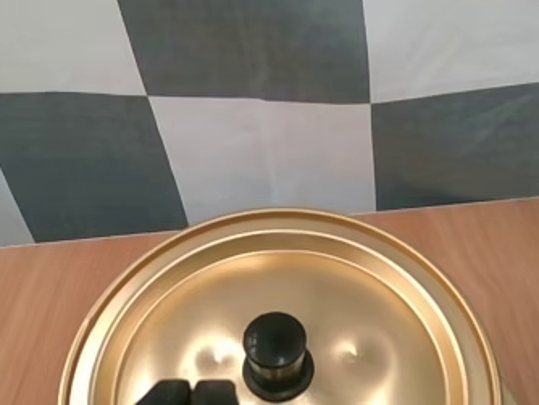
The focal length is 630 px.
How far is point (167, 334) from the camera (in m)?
0.272
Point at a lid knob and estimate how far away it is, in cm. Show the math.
Pixel: (278, 360)
Edges: (277, 312), (277, 400)
Apparent span = 400 - 312 = 88 px
Real span ≈ 3.4 cm
Depth = focal length · real span / apparent span = 630 · 3.4 / 88 = 24.3 cm
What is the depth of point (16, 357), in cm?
38.4
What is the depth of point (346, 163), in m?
0.437
